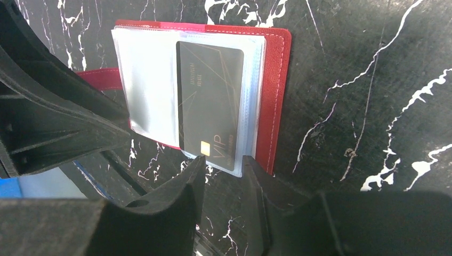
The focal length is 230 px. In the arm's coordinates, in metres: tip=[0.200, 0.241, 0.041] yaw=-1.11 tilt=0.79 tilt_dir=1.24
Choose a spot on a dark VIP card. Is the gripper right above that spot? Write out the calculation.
Dark VIP card: pixel (210, 101)
Spot straight below the gripper: (238, 150)
Error right in the picture ≈ -0.022 m
Error up in the picture ≈ 0.033 m
Picture right, in the arm's axes = (cos(yaw), sin(yaw)) = (cos(-1.11), sin(-1.11)) = (0.445, -0.896)
Picture up, in the arm's axes = (-sin(yaw), cos(yaw)) = (0.896, 0.445)
Move = error right · picture right + error up · picture up = -0.022 · (0.445, -0.896) + 0.033 · (0.896, 0.445) = (0.020, 0.034) m
Goal = tip + move = (0.200, 0.241) + (0.020, 0.034) = (0.220, 0.275) m
Distance to move = √(0.020² + 0.034²) = 0.039 m
Lined up (within 0.02 m)? 0.039 ≥ 0.02, so no
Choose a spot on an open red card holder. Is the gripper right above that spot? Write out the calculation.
Open red card holder: pixel (274, 96)
Spot straight below the gripper: (238, 150)
Error right in the picture ≈ 0.024 m
Error up in the picture ≈ 0.041 m
Picture right, in the arm's axes = (cos(yaw), sin(yaw)) = (cos(-1.11), sin(-1.11)) = (0.445, -0.896)
Picture up, in the arm's axes = (-sin(yaw), cos(yaw)) = (0.896, 0.445)
Move = error right · picture right + error up · picture up = 0.024 · (0.445, -0.896) + 0.041 · (0.896, 0.445) = (0.047, -0.003) m
Goal = tip + move = (0.200, 0.241) + (0.047, -0.003) = (0.247, 0.238) m
Distance to move = √(0.047² + (-0.003)²) = 0.047 m
Lined up (within 0.02 m)? 0.047 ≥ 0.02, so no
